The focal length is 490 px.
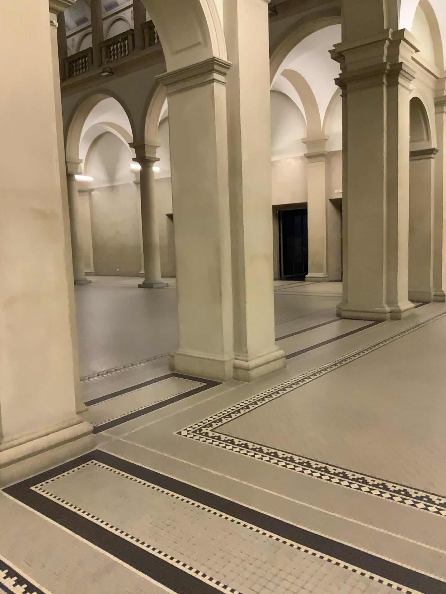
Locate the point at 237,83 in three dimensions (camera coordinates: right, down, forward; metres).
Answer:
(0.15, -2.08, 4.97)

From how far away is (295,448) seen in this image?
3.42 m

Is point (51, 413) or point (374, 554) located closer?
point (374, 554)

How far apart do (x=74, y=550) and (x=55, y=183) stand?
223cm

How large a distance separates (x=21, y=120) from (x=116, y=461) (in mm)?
2294

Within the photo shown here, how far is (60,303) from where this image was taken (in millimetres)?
3389

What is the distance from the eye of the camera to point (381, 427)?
3.74 metres

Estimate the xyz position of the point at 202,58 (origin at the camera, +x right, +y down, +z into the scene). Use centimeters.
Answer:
(-20, -230, 490)

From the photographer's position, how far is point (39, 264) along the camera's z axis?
3.26 meters

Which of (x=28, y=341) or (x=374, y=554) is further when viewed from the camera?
(x=28, y=341)

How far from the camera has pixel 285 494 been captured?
111 inches

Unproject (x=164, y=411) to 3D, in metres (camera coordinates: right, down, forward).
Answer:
(-0.49, 1.03, 4.25)

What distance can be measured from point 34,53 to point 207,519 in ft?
9.83

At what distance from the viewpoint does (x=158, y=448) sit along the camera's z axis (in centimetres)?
350

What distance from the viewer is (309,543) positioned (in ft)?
7.75

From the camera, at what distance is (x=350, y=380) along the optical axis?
490cm

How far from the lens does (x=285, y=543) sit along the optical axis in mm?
2369

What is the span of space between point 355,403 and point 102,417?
7.03ft

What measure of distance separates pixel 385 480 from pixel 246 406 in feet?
5.17

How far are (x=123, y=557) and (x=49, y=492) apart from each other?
0.83 m
